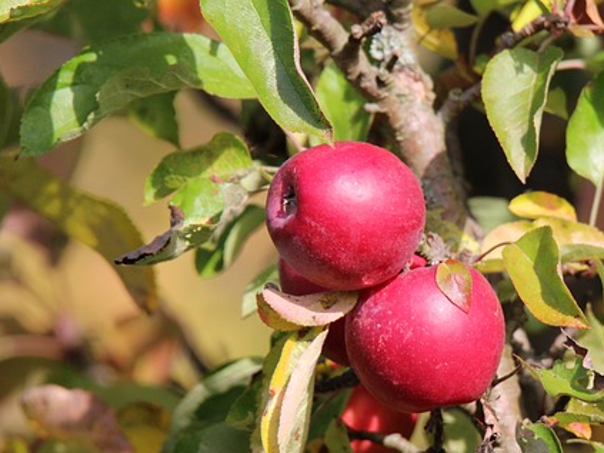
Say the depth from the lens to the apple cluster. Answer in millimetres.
Approximately 778 millimetres.

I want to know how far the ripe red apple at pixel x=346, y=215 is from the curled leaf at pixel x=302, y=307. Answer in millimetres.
About 49 millimetres.

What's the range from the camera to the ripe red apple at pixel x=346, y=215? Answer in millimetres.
The camera is 745 millimetres from the ripe red apple at pixel x=346, y=215.

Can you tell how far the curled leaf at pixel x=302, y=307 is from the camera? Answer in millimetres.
770 millimetres or so.

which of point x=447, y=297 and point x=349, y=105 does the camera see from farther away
Point x=349, y=105, by depth.

